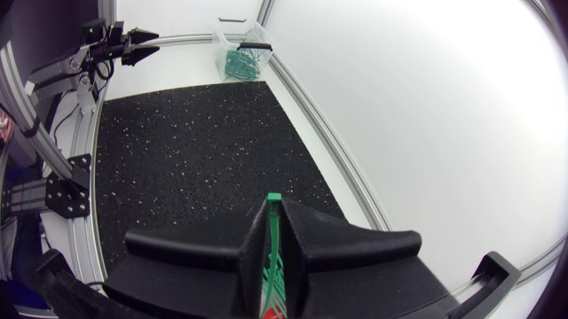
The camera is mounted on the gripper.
Depth of pixel (403,81) from the viewer?
(A) 22.6 centimetres
(B) 12.6 centimetres
(C) 40.6 centimetres
(D) 7.1 centimetres
(C) 40.6 centimetres
Estimate, in the real 3D scene, the distance from pixel (416,160) to pixel (210,119).
(A) 19.0 centimetres
(B) 56.4 centimetres
(C) 32.7 centimetres
(B) 56.4 centimetres
Please determine whether pixel (308,169) is closer to the camera than pixel (422,189).
(A) Yes
(B) No
(B) No
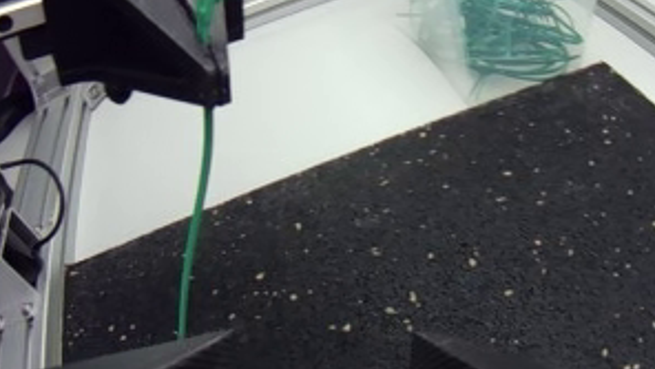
Depth of pixel (193,109) from the viewer?
(A) 59.6 centimetres
(B) 42.0 centimetres
(A) 59.6 centimetres
Estimate, in the real 3D scene, the distance from pixel (302,272) to pixel (109,261).
(A) 10.7 centimetres
(B) 19.3 centimetres
(B) 19.3 centimetres
Please determine whether pixel (310,283) is closer to the camera than pixel (109,261).
(A) Yes
(B) No
(A) Yes
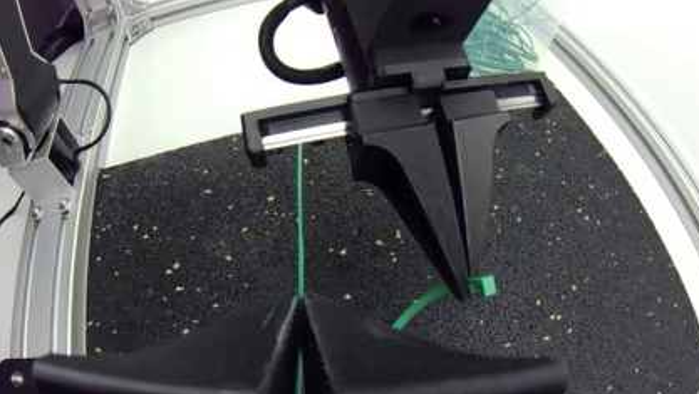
Depth of pixel (257,240) from the viewer?
(A) 104.5 centimetres
(B) 17.9 centimetres
(C) 32.3 centimetres
(D) 58.1 centimetres
(C) 32.3 centimetres
Estimate, in the real 3D scene, the distance from pixel (51,326) to pixel (79,309).
(A) 3.3 centimetres
(B) 2.0 centimetres
(C) 1.2 centimetres
(A) 3.3 centimetres
Please determine whether pixel (51,326) is closer to the camera than pixel (592,104).
(A) No
(B) Yes
(B) Yes
